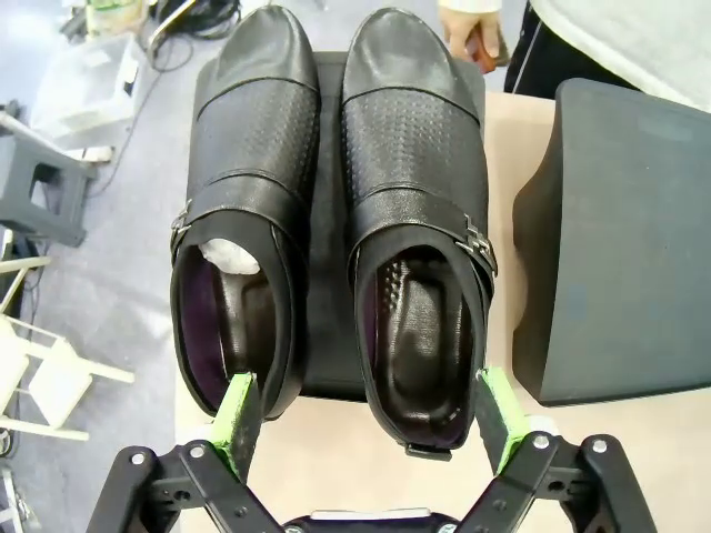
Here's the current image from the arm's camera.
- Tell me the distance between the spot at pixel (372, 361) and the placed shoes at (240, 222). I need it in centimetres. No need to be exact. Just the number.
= 10
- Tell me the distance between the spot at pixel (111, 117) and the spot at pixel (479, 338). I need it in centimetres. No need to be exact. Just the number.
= 171
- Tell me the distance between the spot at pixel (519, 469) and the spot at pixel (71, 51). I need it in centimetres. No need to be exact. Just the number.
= 212
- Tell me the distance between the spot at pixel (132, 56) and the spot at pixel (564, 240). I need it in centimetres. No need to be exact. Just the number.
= 168
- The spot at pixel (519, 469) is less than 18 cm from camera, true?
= yes
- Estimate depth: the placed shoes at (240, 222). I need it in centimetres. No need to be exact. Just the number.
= 18
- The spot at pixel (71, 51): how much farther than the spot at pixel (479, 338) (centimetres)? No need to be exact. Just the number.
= 112
